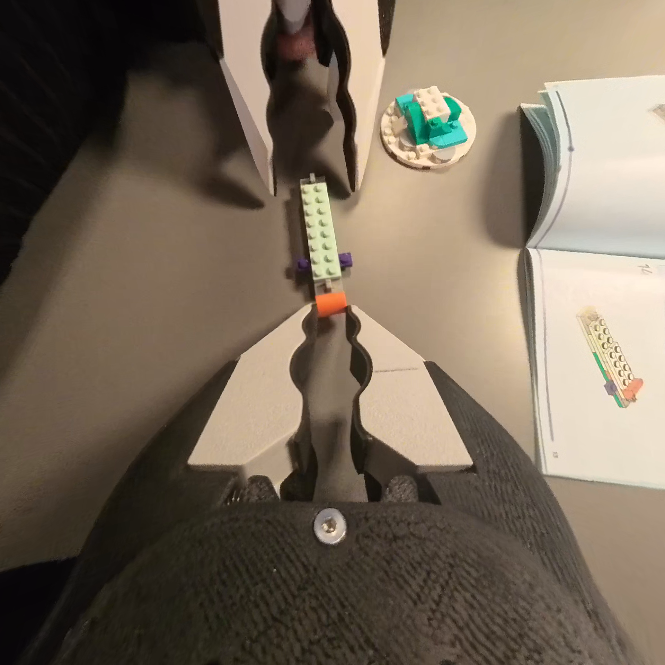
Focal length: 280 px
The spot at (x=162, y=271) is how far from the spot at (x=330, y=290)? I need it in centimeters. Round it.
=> 11 centimeters.
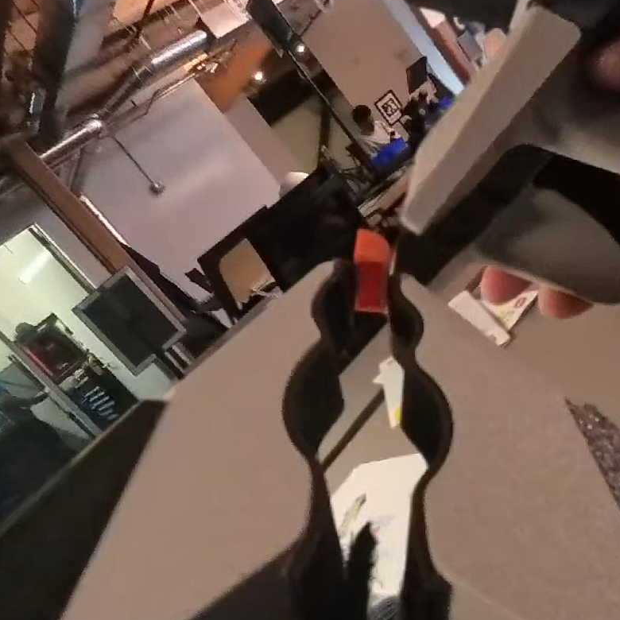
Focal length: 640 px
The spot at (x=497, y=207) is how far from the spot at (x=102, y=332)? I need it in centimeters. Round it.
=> 222 centimeters.
